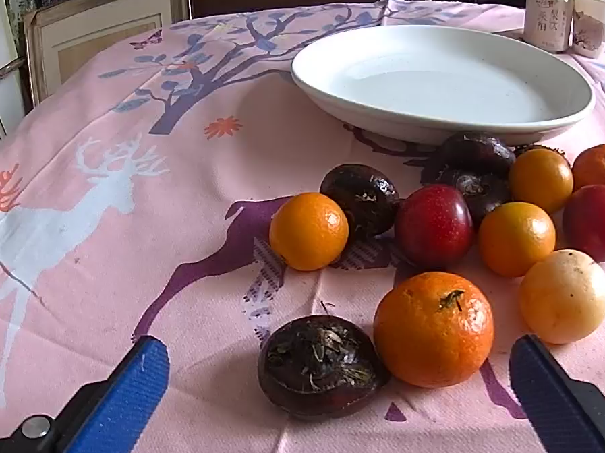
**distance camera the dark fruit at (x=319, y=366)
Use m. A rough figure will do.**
0.14 metres.

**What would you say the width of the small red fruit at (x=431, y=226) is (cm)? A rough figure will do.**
4 centimetres.

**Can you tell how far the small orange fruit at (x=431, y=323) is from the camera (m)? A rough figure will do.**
0.14 metres.

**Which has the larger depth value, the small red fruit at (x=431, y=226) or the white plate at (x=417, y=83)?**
The white plate.

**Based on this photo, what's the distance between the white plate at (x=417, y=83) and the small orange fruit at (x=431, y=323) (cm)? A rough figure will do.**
27 centimetres.

